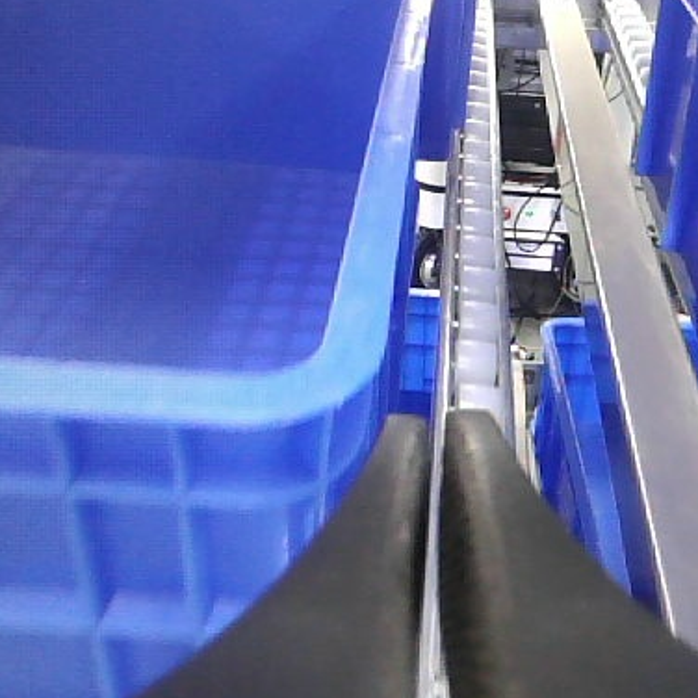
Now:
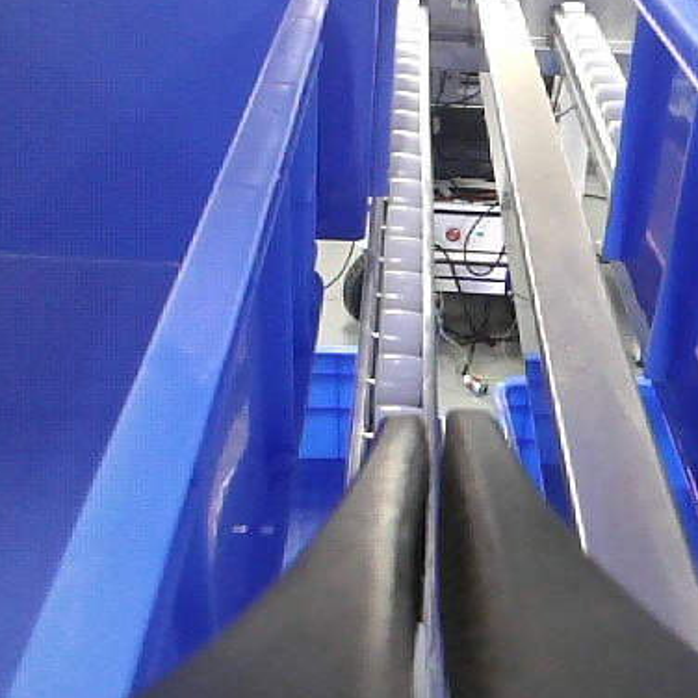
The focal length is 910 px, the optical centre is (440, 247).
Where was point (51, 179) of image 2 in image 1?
[219, 104]
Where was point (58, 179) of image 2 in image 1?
[225, 104]
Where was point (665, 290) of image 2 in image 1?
[676, 182]
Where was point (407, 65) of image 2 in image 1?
[476, 38]
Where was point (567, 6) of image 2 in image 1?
out of view
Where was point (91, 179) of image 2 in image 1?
[249, 104]
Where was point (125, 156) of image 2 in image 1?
[275, 87]
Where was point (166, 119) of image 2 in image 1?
[308, 59]
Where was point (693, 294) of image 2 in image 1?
out of view
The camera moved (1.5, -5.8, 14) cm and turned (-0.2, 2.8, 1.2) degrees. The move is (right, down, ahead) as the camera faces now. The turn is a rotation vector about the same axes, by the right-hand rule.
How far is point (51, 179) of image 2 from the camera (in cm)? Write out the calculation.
Same point in image 1: (219, 104)
Lens distortion: small
Without the rotation = (219, 104) rotated by (0.2, -2.8, -1.2) degrees = (168, 104)
Shift in x = 168 - 51 = 117 px
Pixels from centre = 168 - 440 = -272 px
Depth = (focal length × move right - pixels from centre × move ahead) / shift = (910 × 1.5 - (-272) × 14) / 117 = (1365 - (-3808)) / 117 = 5173 / 117 = 44.2 cm
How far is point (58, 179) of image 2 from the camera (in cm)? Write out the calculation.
Same point in image 1: (225, 104)
Lens distortion: small
Without the rotation = (225, 104) rotated by (0.2, -2.8, -1.2) degrees = (174, 104)
Shift in x = 174 - 58 = 116 px
Pixels from centre = 174 - 440 = -266 px
Depth = (focal length × move right - pixels from centre × move ahead) / shift = (910 × 1.5 - (-266) × 14) / 116 = (1365 - (-3724)) / 116 = 5089 / 116 = 43.9 cm
